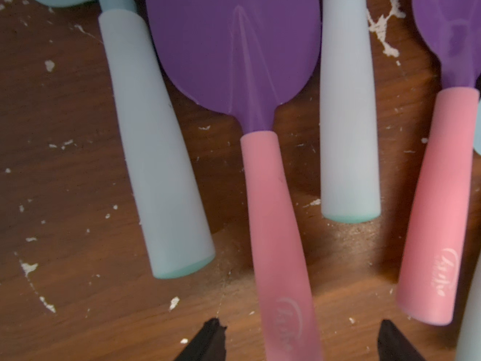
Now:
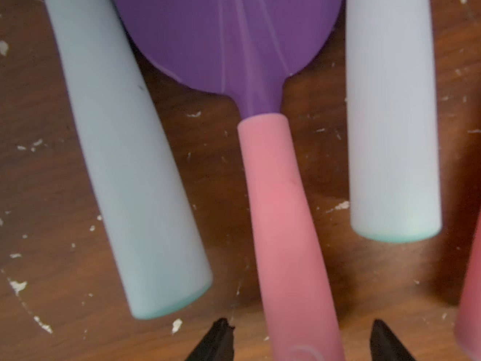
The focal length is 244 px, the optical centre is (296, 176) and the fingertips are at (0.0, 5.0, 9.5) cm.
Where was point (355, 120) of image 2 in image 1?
[325, 138]
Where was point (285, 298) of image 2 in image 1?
[272, 263]
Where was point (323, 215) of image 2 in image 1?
[301, 209]
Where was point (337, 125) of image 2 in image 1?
[313, 142]
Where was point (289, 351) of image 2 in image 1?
[274, 302]
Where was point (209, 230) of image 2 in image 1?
[211, 218]
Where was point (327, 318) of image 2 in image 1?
[303, 280]
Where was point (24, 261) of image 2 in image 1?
[39, 244]
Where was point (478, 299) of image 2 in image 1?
[409, 268]
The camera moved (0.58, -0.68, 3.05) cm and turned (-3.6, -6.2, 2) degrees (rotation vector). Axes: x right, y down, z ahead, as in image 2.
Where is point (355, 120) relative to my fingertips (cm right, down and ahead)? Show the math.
Same point in image 1: (325, 138)
Lens distortion: small
Without the rotation = (325, 138) rotated by (3.6, 6.2, -2) degrees = (351, 120)
Parallax in x = 351 - 355 = -4 px, too small to triangulate
Depth ≈ 7.7 cm
Right of the camera = (x - centre x) * depth / focal length = (355 - 296) * 7.7 / 244 = 1.9 cm
Down from the camera = (y - centre y) * depth / focal length = (120 - 176) * 7.7 / 244 = -1.8 cm
Offset = (right, down, depth) - fingertips = (1.9, -1.8, 7.7) - (0.0, 5.0, 9.5) = (1.9, -6.8, -1.8) cm
Between the fingers? no
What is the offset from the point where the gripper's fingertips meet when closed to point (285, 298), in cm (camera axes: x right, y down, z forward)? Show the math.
Same point in image 1: (272, 263)
Lens distortion: small
Without the rotation = (272, 263) rotated by (3.6, 6.2, -2) degrees = (301, 246)
Parallax in y = 246 - 298 = -52 px
Pixels from centre = 246 - 176 = 70 px
Depth = (focal length * move down - pixels from centre * move ahead) / parallax = (244 * (-0.68) - 70 * 3.05) / (-52) = (-165.92 - 213.5) / (-52) = -379.42 / (-52) = 7.3 cm
Right of the camera ≈ -0.3 cm
Down from the camera ≈ 3.4 cm
Offset = (right, down, depth) - fingertips = (-0.3, 3.4, 7.3) - (0.0, 5.0, 9.5) = (-0.3, -1.6, -2.2) cm
Between the fingers? no
